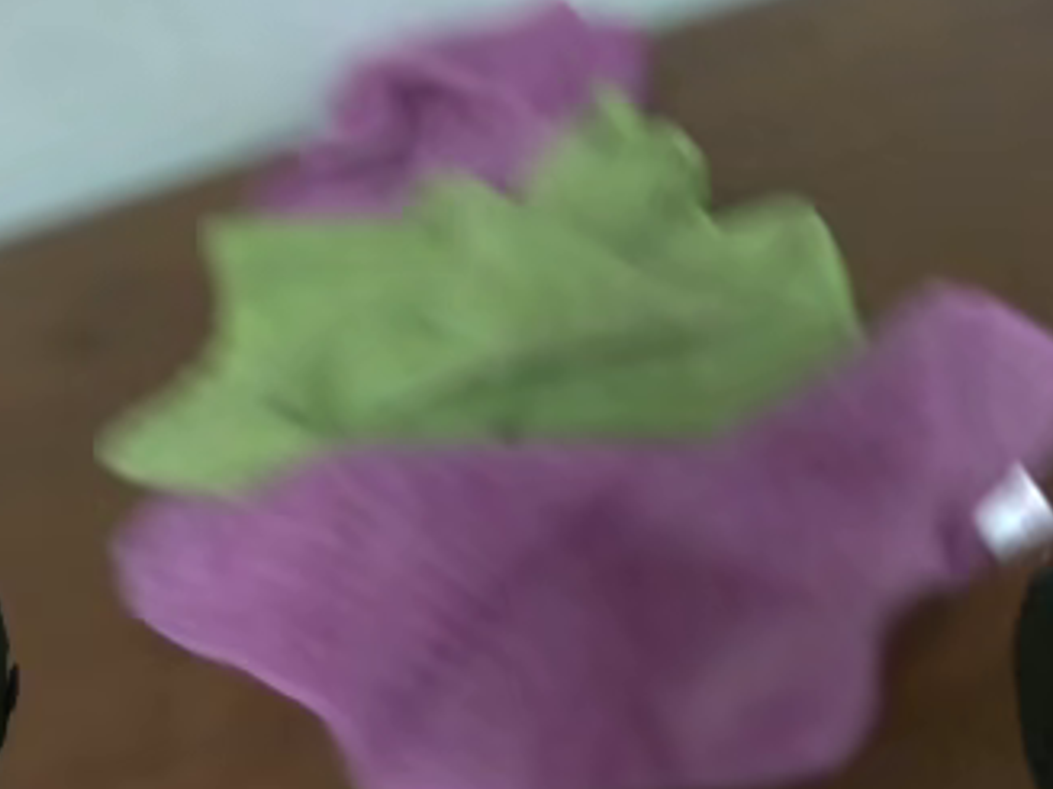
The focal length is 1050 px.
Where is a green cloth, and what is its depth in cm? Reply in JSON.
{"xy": [581, 313], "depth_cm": 34.2}
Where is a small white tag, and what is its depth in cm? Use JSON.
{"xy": [1015, 516], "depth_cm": 30.3}
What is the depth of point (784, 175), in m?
0.44
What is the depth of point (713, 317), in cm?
36.5
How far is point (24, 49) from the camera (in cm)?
44.5
